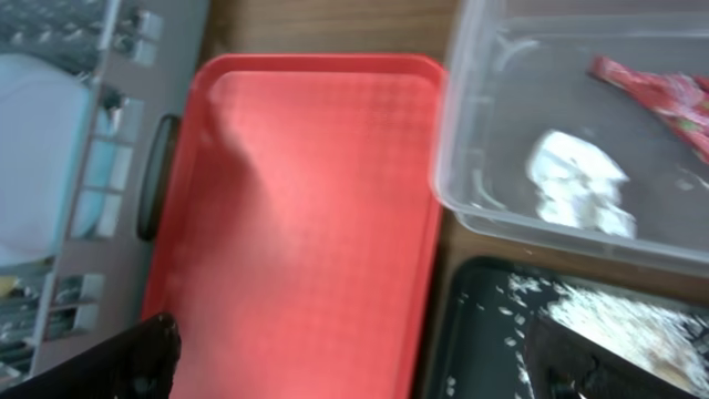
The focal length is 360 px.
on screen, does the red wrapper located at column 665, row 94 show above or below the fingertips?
above
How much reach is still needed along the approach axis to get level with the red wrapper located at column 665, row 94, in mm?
196 millimeters
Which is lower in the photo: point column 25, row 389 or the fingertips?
point column 25, row 389
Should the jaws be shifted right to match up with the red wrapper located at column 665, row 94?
yes
